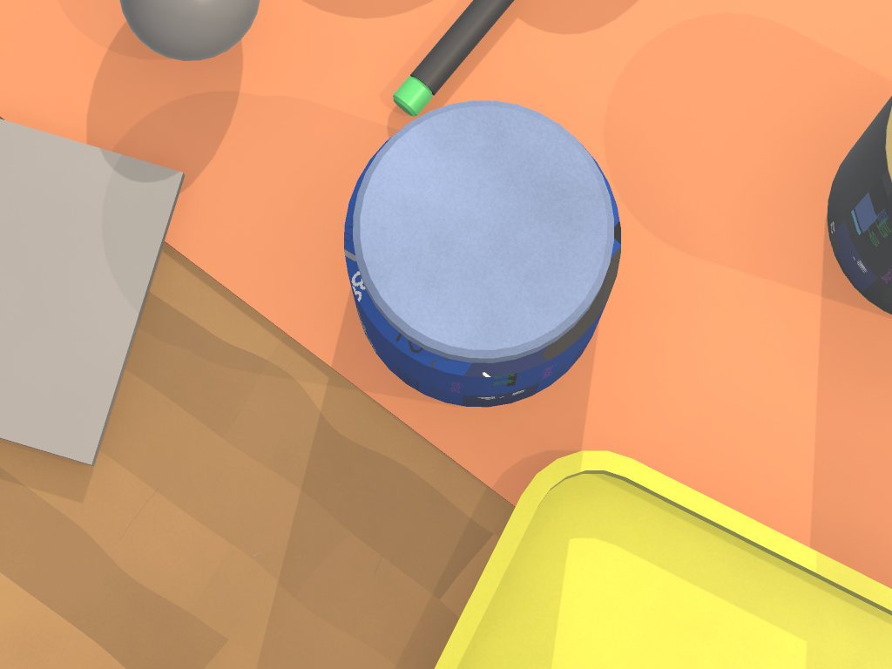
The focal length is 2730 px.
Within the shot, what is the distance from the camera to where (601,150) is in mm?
844

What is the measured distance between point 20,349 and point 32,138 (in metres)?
0.065

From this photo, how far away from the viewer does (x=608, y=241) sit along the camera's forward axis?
2.394 ft

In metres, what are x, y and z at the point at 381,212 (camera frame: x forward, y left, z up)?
(0.730, 0.017, 0.032)

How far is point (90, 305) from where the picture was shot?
832 mm

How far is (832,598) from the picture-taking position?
823 mm

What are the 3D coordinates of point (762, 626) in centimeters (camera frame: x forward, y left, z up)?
(82.2, -9.5, -8.8)

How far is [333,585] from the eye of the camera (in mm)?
829

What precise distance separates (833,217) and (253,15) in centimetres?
18.5

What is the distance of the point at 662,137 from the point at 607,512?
0.386ft

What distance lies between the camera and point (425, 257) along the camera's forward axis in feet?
2.390

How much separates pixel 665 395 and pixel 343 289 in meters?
0.104

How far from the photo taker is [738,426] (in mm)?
833

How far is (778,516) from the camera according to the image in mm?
829

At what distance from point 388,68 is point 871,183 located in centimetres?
17.1

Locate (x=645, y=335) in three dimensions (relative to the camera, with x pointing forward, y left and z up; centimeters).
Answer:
(83.6, -6.1, 0.0)

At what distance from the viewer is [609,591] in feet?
2.702

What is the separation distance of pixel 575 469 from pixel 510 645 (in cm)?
5.7
